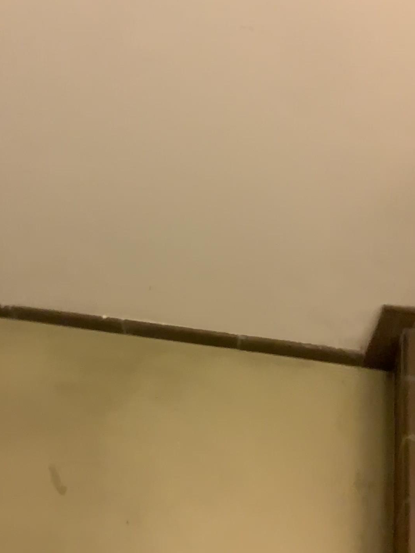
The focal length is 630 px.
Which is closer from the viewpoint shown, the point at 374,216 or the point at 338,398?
the point at 374,216

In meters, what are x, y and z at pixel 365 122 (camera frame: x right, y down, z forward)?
(0.20, -0.19, 0.80)

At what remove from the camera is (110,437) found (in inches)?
49.7

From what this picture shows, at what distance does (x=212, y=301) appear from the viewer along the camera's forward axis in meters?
1.23

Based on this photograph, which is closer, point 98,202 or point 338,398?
point 98,202

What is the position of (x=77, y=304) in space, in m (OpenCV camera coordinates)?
(-0.27, 0.06, 1.32)

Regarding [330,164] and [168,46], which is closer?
[168,46]

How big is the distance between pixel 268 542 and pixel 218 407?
28 centimetres

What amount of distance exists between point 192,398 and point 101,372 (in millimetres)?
204

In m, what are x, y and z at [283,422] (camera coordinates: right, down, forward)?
(0.15, 0.29, 1.27)

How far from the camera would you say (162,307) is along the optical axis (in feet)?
4.20

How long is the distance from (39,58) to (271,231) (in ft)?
1.44

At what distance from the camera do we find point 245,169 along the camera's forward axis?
0.91 meters

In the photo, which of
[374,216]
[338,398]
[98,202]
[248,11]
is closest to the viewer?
[248,11]

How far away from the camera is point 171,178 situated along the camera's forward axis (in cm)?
95

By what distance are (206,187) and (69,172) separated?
215 millimetres

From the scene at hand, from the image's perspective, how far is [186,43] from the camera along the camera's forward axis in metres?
0.74

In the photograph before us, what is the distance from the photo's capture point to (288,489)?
1.20 m

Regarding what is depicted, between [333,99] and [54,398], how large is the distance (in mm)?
854

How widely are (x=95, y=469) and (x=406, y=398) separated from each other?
0.60 m

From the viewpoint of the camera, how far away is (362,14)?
68cm

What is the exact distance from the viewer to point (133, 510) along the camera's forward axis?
1181 millimetres

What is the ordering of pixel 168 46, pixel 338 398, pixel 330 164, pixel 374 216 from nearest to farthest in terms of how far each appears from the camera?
pixel 168 46 < pixel 330 164 < pixel 374 216 < pixel 338 398
